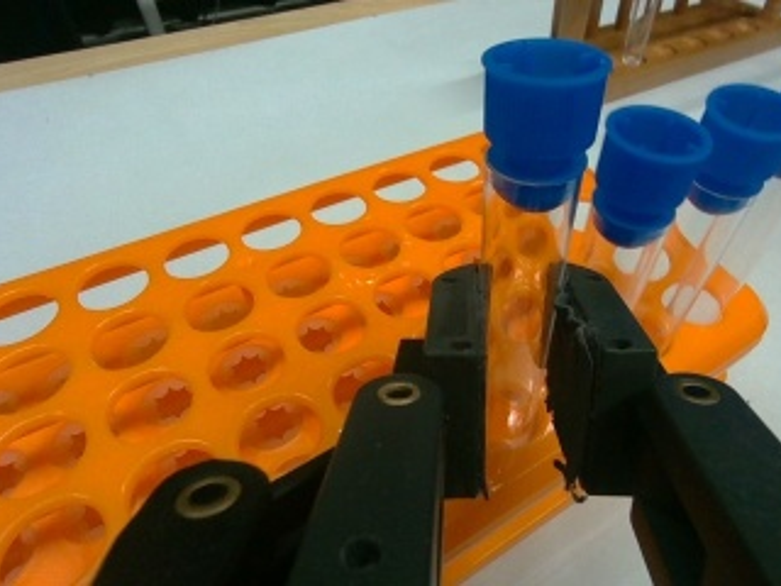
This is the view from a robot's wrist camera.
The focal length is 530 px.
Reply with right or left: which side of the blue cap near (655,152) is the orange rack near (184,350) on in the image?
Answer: left
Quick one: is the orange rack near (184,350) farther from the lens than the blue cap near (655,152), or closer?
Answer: farther
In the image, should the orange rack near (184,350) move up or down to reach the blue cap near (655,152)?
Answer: up
